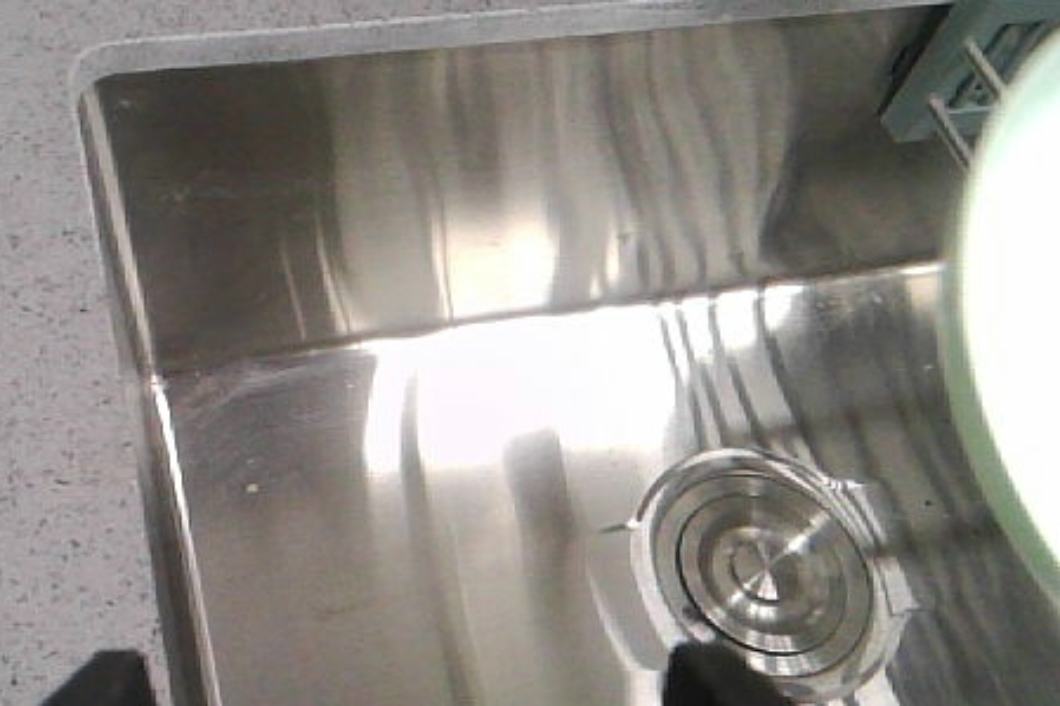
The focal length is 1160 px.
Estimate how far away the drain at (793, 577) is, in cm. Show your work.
Real span ≈ 13.8 cm
Edge pixels: (639, 516), (902, 621)
Span in pixels = √((902 − 639)² + (621 − 516)²) = 283 px
Depth = focal length × real span ÷ span in pixels = 1160 × 13.8 ÷ 283 = 56.6 cm
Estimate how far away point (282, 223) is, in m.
0.516
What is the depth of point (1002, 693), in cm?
56.7
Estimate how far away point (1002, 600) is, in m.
0.593
